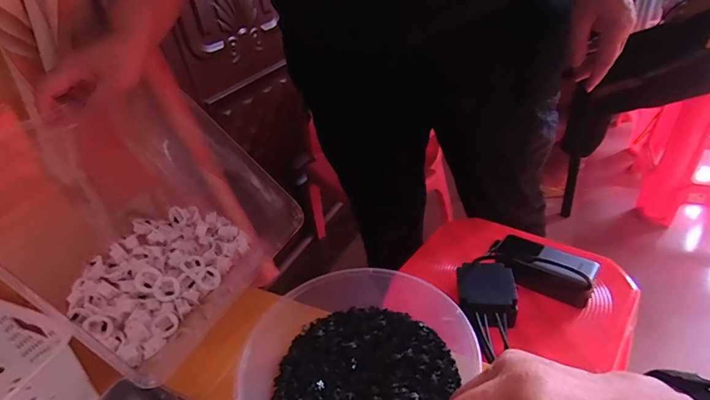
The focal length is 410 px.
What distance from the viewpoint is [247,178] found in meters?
0.61

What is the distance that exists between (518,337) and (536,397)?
35.4cm

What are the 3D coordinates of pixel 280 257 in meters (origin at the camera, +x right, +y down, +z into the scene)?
(-0.269, 0.207, 1.465)

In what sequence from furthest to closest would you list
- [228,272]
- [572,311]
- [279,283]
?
[279,283] > [228,272] > [572,311]

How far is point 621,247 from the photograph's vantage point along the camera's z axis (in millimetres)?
1356

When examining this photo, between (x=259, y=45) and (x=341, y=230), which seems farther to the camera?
(x=341, y=230)

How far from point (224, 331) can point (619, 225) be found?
135.5cm

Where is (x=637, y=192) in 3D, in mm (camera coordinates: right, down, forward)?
(1002, -25, 1435)

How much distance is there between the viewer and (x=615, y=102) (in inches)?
47.31

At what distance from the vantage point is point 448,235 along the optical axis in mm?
730

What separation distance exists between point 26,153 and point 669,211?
164.2 cm

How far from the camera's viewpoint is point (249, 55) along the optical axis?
1.11 metres

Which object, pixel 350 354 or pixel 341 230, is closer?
pixel 350 354

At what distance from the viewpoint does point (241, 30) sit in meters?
1.08

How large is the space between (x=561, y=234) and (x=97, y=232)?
1.36 meters

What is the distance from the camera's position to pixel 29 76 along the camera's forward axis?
19.56 inches

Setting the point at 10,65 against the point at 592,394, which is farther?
the point at 10,65

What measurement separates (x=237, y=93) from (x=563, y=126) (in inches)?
42.49

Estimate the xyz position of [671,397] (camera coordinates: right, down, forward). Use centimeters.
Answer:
(18.6, 11.6, 23.8)

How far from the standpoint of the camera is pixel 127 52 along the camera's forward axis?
475 millimetres

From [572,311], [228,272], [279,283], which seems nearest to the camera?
[572,311]

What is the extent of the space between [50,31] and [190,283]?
360mm

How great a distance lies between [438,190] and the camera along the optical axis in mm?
1230
